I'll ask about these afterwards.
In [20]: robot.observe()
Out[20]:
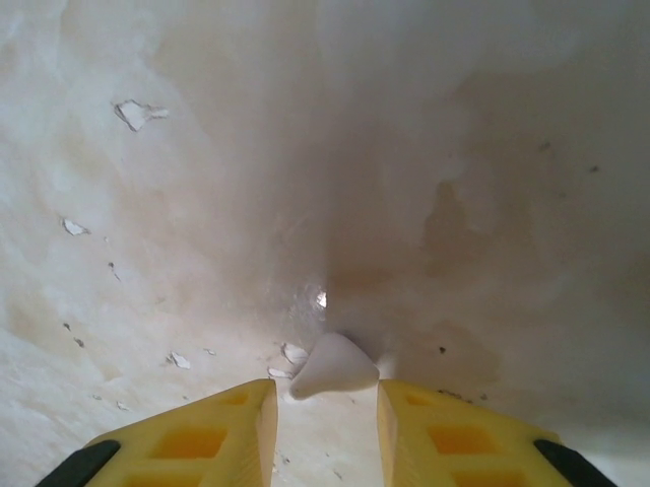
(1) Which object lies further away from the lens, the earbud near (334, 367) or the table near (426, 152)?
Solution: earbud
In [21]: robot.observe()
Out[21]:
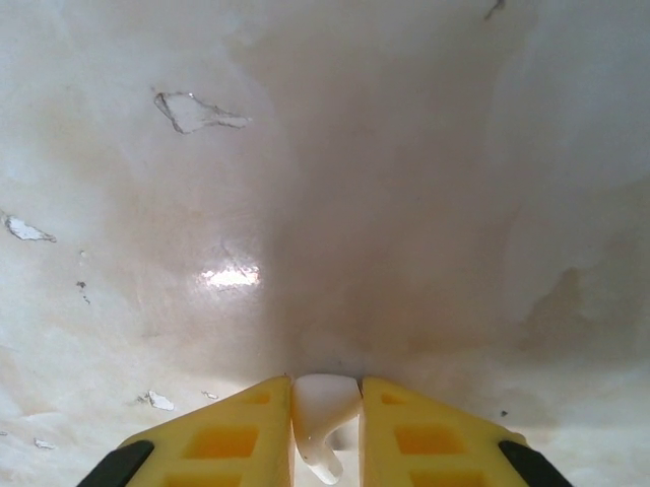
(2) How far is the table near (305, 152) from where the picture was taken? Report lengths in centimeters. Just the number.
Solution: 7.0
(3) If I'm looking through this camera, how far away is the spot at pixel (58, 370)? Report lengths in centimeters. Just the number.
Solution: 11.0
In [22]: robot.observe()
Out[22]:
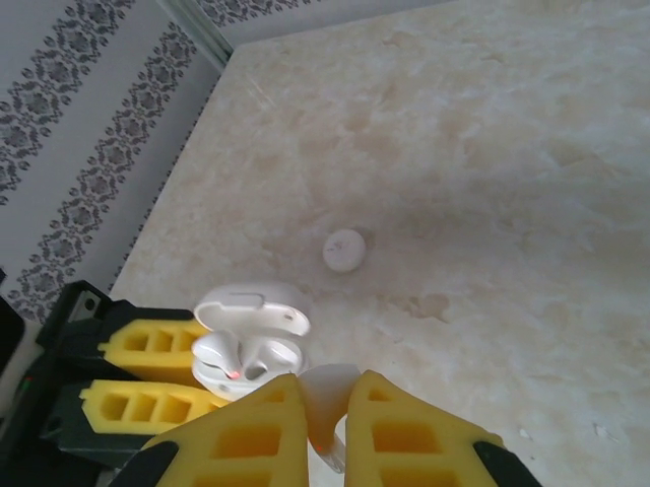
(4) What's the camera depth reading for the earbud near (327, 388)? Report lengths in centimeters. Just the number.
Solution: 8.5
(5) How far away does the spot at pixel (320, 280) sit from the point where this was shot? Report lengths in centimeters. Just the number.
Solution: 46.0
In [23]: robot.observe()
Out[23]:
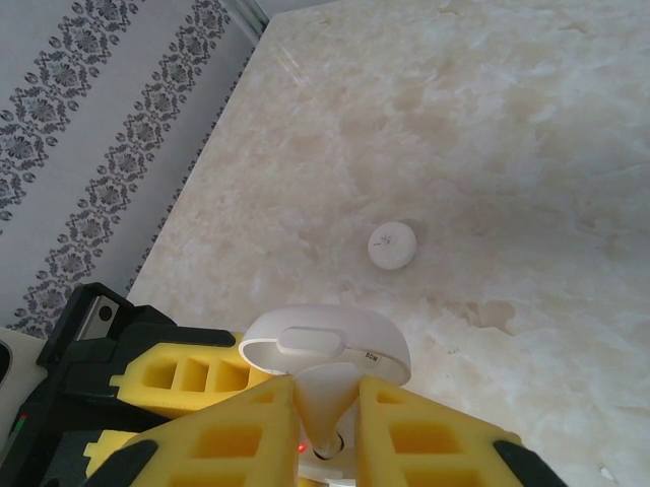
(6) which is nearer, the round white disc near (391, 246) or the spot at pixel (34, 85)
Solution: round white disc near (391, 246)
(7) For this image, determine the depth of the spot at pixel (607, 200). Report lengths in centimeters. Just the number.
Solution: 32.7
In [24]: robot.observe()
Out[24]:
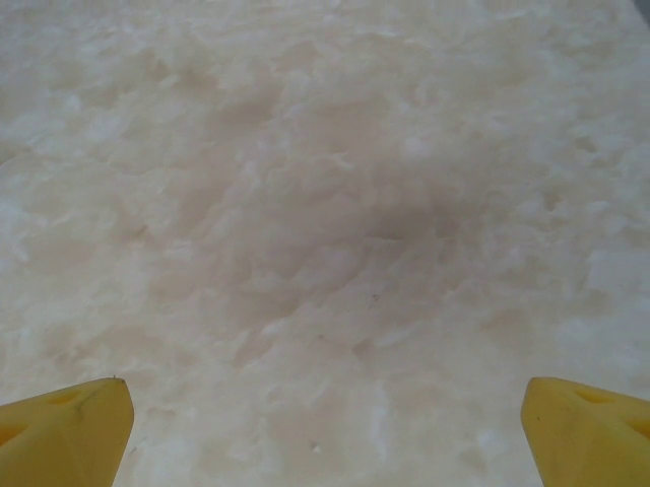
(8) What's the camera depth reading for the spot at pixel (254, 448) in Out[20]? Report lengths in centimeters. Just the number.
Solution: 6.9
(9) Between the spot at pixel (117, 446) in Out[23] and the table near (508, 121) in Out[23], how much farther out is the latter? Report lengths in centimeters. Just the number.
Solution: 28.8
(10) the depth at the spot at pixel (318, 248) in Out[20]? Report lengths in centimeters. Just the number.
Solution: 8.9
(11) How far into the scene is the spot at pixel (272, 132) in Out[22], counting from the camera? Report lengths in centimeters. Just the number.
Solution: 61.6
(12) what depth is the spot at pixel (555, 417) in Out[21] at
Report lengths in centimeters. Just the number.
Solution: 8.6
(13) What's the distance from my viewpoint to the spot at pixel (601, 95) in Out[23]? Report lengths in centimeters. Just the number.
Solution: 36.2
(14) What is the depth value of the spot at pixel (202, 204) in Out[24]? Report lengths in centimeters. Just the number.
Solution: 27.4
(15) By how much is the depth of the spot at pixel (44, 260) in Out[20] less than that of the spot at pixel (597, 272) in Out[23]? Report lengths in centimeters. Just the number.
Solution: 16.9
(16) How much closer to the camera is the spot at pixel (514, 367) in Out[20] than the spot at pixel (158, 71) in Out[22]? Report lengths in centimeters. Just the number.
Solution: 65.4
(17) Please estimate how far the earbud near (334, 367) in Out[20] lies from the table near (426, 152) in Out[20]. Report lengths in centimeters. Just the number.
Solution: 5.2
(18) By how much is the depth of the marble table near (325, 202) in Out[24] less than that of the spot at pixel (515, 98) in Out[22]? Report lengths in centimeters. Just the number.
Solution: 17.1
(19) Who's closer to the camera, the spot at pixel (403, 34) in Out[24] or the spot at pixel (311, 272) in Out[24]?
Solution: spot at pixel (311, 272) in Out[24]
